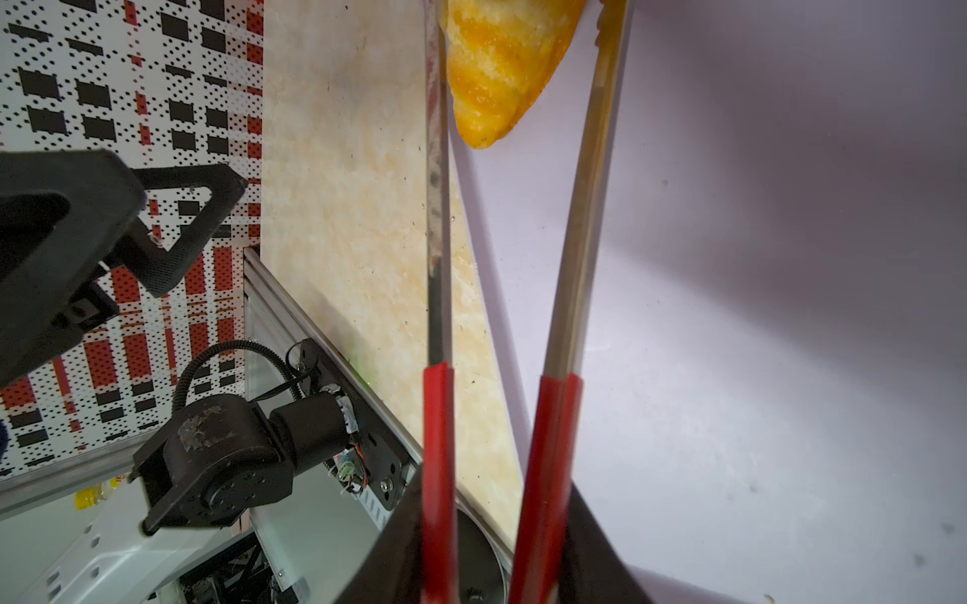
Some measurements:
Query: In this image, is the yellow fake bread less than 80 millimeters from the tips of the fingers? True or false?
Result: false
